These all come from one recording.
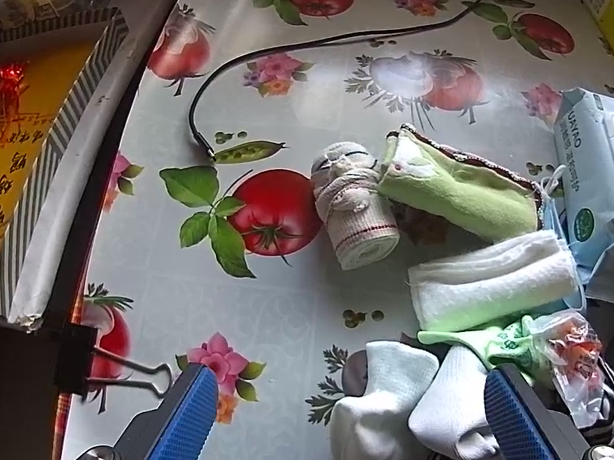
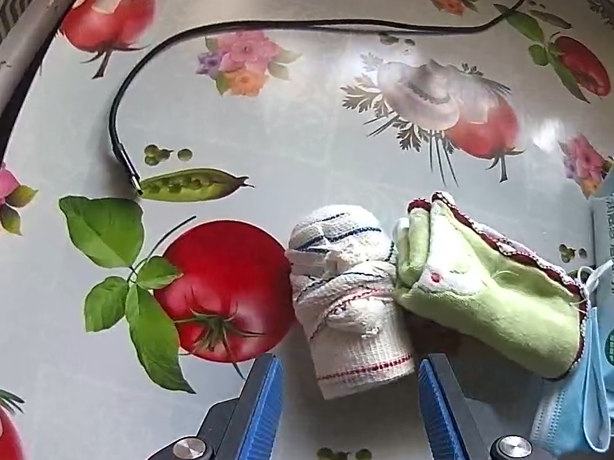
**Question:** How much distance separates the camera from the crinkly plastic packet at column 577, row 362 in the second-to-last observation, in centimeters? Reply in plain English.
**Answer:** The camera is separated from the crinkly plastic packet at column 577, row 362 in the second-to-last observation by 20.9 centimeters.

